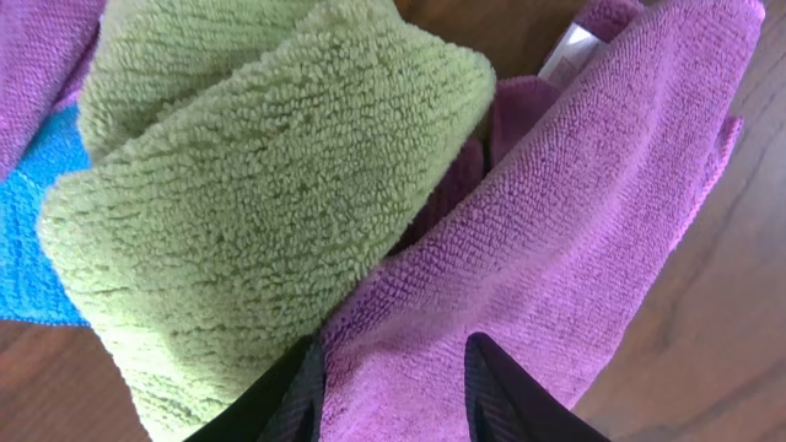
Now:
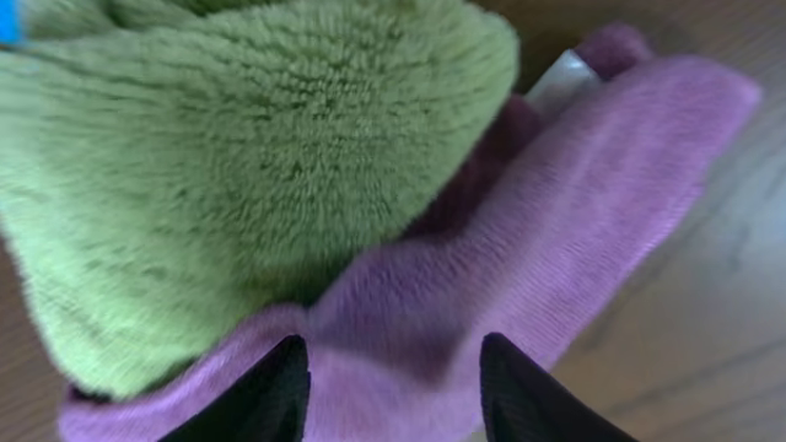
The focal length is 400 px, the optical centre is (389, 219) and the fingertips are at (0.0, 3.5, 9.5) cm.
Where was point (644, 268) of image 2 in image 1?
[694, 254]
